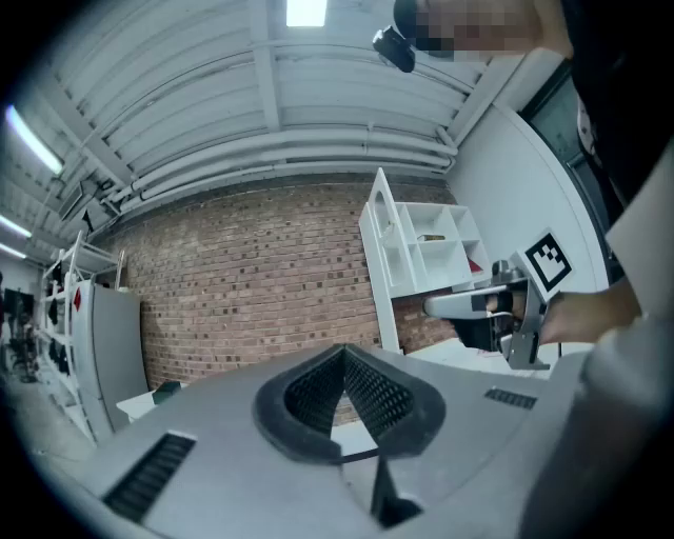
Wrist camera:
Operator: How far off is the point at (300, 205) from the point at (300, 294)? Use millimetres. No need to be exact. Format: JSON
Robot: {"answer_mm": 751}
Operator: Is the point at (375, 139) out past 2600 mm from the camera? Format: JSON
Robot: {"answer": false}
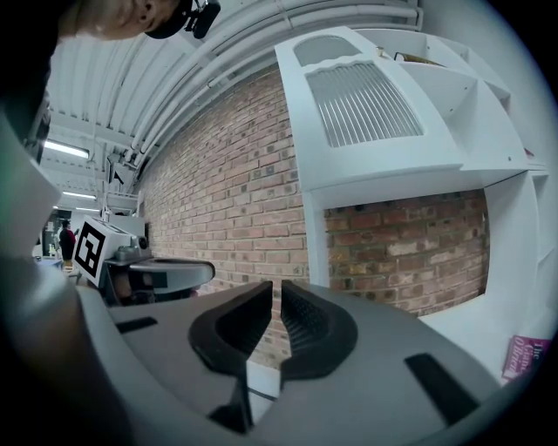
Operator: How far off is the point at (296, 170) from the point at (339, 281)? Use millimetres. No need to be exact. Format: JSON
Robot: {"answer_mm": 493}
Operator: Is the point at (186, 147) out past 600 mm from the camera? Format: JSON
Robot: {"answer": true}
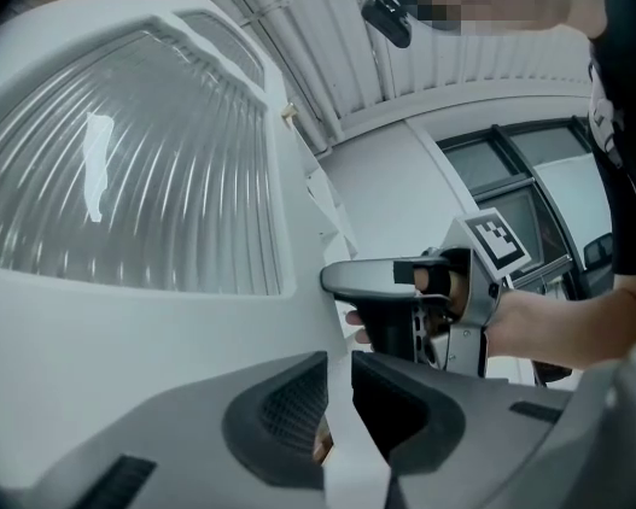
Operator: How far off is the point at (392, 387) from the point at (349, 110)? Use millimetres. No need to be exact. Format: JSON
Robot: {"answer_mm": 1867}
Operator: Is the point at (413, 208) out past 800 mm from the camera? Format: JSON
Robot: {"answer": true}
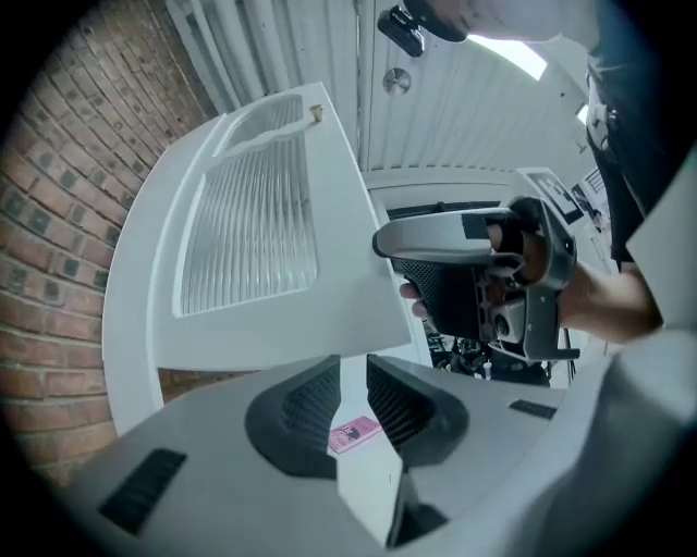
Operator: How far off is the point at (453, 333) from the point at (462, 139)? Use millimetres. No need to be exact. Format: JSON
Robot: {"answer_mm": 2431}
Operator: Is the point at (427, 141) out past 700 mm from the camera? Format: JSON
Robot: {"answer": true}
